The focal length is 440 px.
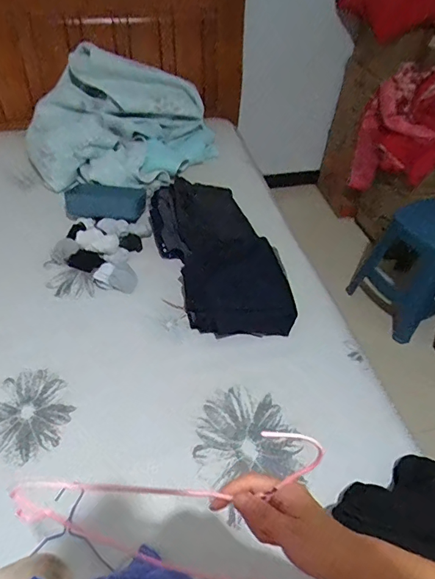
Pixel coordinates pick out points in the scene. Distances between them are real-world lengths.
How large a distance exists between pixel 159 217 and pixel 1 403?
2.366 feet

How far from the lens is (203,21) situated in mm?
1638

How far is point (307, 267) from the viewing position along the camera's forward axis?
1.329 m

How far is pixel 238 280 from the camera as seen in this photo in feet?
4.124

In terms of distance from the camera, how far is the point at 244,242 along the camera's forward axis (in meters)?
1.355

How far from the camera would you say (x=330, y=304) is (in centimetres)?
122.9

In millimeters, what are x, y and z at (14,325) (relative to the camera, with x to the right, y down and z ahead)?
(-556, 98, 1193)

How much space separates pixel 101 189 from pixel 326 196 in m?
1.200

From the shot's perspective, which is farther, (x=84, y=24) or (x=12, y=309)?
(x=84, y=24)

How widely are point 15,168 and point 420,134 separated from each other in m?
1.484

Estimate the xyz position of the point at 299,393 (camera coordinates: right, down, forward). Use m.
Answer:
(0.203, 0.257, 1.079)

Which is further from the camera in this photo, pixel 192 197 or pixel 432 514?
pixel 192 197

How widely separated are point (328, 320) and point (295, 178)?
139.5 centimetres

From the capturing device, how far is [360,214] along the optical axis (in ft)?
7.243

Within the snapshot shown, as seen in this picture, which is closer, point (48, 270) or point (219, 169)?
point (48, 270)

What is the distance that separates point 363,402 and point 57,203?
3.768ft

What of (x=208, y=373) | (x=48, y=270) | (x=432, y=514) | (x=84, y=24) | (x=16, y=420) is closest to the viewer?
(x=432, y=514)

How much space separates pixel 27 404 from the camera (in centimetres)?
101.5

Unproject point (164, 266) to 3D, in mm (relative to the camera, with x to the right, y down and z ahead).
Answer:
(-163, -70, 1334)

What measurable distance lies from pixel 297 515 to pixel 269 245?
1.029m

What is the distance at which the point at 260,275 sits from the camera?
1.259m

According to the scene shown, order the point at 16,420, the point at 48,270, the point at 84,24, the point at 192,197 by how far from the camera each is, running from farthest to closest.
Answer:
the point at 84,24
the point at 192,197
the point at 48,270
the point at 16,420

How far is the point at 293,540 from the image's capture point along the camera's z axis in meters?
0.382
